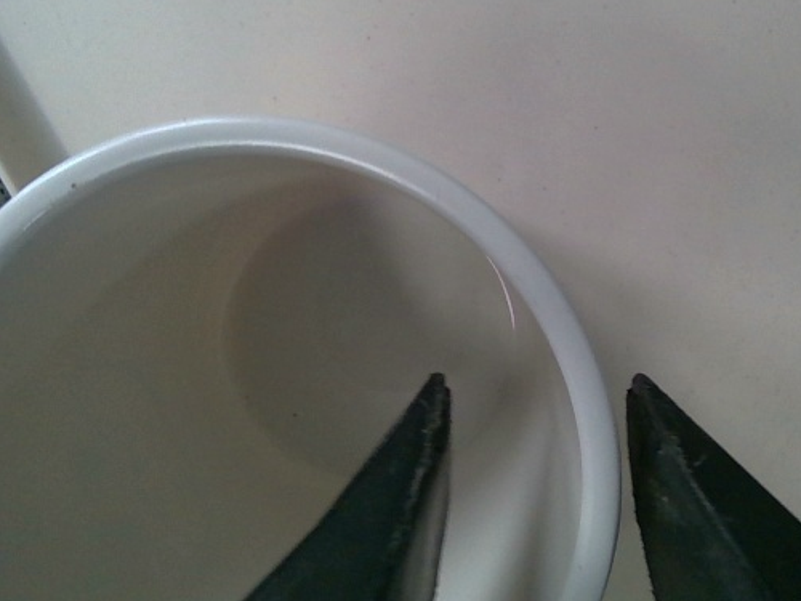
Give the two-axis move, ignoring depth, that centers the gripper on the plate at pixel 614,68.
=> 0.024 m right; 0.028 m up
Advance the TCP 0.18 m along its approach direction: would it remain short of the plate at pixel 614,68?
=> no
